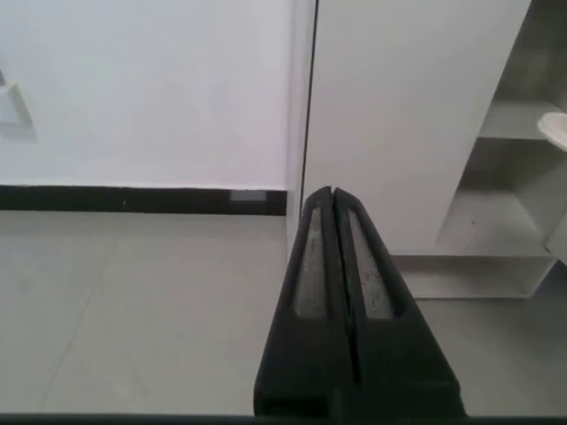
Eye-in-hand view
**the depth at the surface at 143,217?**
23.4 inches

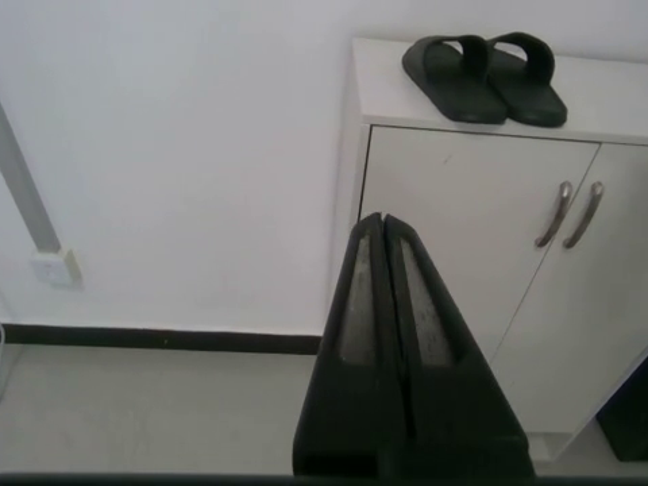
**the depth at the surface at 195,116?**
18.7 inches

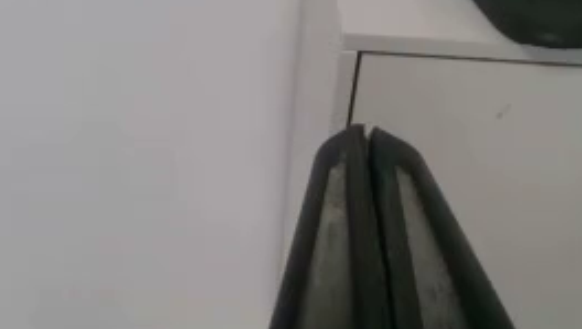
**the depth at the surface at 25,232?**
21.0 inches

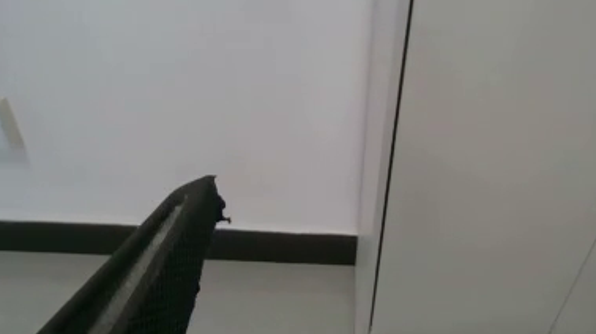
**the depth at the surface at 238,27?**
18.5 inches

